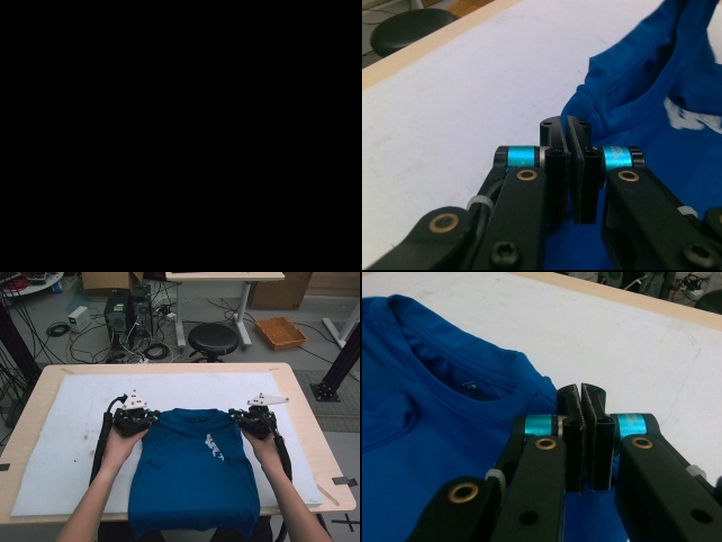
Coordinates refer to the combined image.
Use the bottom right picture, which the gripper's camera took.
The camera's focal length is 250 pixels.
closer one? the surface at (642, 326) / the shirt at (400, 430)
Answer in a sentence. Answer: Out of the surface at (642, 326) and the shirt at (400, 430), closest to the camera is the shirt at (400, 430).
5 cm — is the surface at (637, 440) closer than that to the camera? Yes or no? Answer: No.
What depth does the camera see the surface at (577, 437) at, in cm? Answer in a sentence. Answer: The distance from the camera to the surface at (577, 437) is 8.5 cm.
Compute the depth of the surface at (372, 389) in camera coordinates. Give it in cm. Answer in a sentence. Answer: The camera's distance to the surface at (372, 389) comes out to 26.1 cm.
